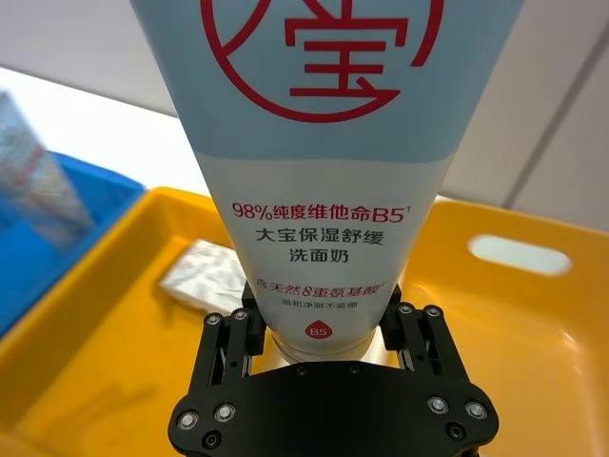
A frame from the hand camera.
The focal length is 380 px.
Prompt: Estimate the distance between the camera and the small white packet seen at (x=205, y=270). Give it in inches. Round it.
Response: 14 inches

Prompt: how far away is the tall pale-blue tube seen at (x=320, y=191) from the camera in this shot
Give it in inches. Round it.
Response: 3 inches

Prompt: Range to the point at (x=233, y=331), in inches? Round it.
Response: 6 inches

